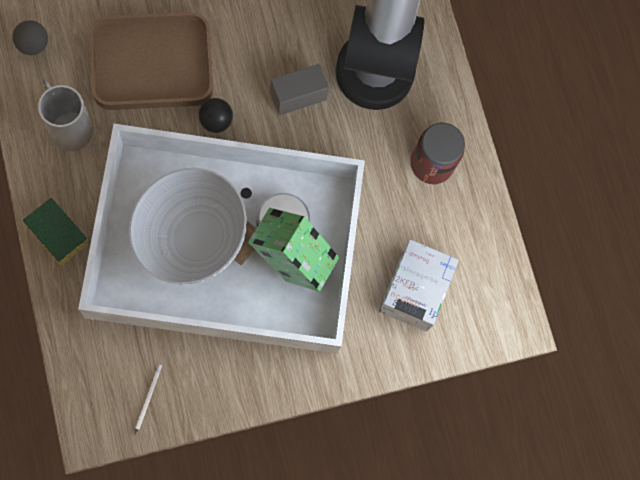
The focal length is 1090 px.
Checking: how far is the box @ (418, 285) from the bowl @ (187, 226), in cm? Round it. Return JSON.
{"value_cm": 37}
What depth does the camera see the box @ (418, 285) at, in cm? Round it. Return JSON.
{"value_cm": 169}
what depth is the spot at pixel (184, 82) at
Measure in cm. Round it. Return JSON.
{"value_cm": 181}
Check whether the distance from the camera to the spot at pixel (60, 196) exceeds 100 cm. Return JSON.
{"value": true}
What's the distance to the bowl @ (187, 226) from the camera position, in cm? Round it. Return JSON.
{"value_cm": 171}
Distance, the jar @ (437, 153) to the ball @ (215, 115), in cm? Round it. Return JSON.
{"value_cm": 36}
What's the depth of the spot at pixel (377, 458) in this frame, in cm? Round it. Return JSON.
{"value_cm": 250}
